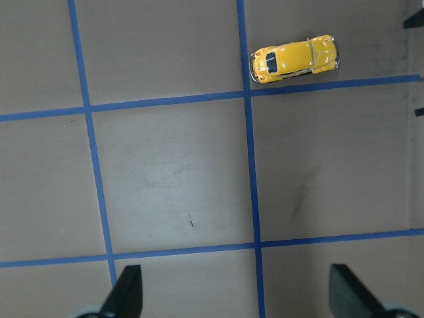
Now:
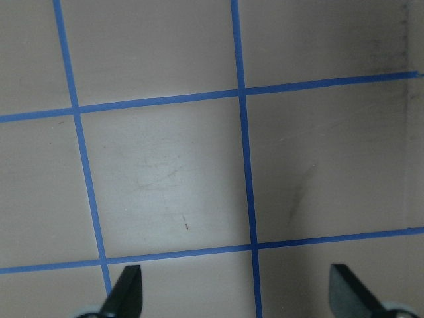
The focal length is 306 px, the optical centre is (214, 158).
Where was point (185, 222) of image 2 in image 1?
[191, 220]
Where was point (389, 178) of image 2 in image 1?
[390, 179]
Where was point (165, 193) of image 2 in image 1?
[172, 191]
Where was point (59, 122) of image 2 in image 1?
[71, 121]
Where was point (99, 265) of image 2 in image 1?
[106, 261]
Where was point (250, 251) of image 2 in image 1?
[253, 249]
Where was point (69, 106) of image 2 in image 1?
[81, 105]
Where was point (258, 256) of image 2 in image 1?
[262, 255]
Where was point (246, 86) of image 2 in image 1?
[251, 88]
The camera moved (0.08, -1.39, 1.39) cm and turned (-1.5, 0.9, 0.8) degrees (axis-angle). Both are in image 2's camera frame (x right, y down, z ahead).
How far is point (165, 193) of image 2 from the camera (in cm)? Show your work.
In image 1: (172, 191)
Lens distortion: small
Without the rotation = (172, 191) rotated by (1.5, -0.9, -0.8) degrees = (168, 184)
Parallax in y = 184 − 193 = -9 px, too small to triangulate
Estimated depth ≈ 47.1 cm
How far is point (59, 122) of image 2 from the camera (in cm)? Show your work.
In image 1: (71, 121)
Lens distortion: small
Without the rotation = (71, 121) rotated by (1.5, -0.9, -0.8) degrees = (64, 115)
Parallax in y = 115 − 122 = -7 px, too small to triangulate
Estimated depth ≈ 44.9 cm
